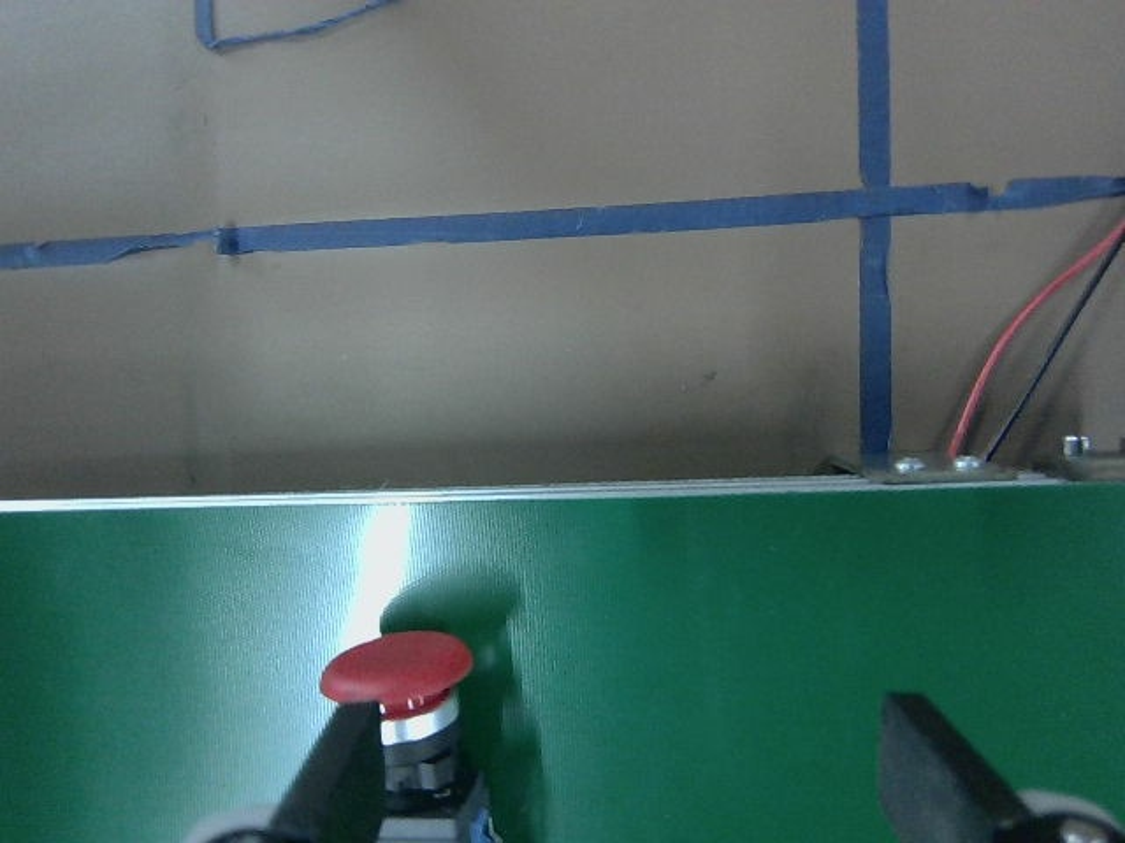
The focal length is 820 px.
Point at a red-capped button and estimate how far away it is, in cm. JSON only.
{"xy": [405, 671], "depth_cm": 21.8}
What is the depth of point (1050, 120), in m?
0.267
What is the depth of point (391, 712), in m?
0.218
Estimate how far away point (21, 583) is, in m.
0.253
